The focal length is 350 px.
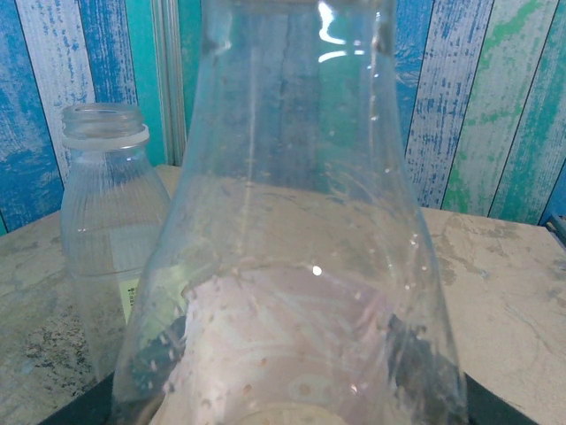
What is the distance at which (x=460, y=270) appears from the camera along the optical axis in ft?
1.364

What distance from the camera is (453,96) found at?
56.0 centimetres

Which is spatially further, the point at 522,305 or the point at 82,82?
the point at 82,82

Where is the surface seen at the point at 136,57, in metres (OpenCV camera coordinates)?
(-0.270, -0.284, 0.626)

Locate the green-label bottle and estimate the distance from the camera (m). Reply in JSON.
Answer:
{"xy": [102, 230], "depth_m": 0.172}

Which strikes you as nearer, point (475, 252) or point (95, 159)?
point (95, 159)

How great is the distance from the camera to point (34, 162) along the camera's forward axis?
48.0 centimetres

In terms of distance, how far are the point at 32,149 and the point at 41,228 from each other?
4.47 inches

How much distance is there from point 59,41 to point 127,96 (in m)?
0.145

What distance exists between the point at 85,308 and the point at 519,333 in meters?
0.364

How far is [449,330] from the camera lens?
0.317 m

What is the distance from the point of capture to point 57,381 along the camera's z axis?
25.4cm

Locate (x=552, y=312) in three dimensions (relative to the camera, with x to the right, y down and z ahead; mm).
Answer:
(276, 103, 352)

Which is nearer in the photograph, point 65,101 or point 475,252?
point 475,252

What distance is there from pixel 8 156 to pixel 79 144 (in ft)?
1.285

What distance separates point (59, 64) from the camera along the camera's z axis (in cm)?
49.1

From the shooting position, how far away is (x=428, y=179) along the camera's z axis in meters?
0.626

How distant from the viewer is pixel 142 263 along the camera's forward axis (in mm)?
184
